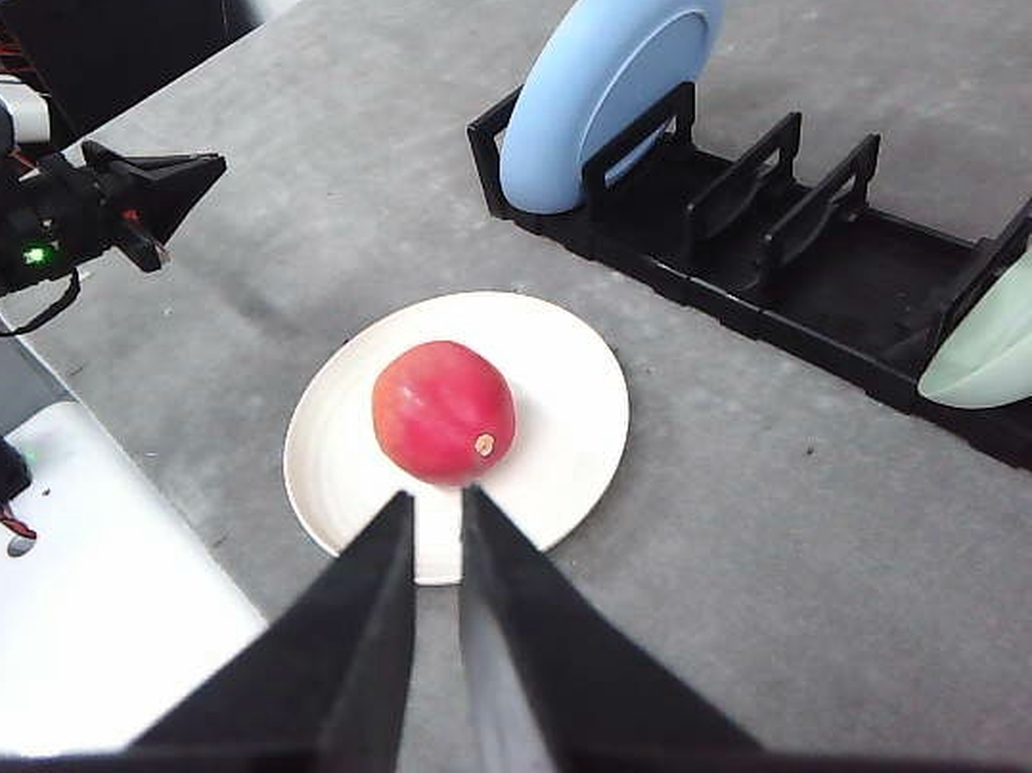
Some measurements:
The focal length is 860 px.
width of the pomegranate near (x=443, y=400) in inches?
about 2.9 inches
